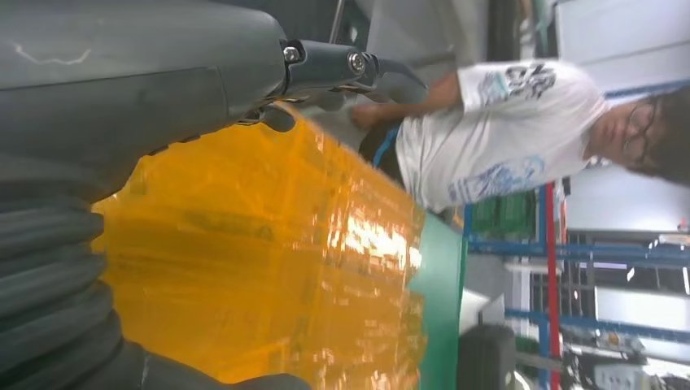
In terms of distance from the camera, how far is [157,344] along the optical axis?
0.768 feet
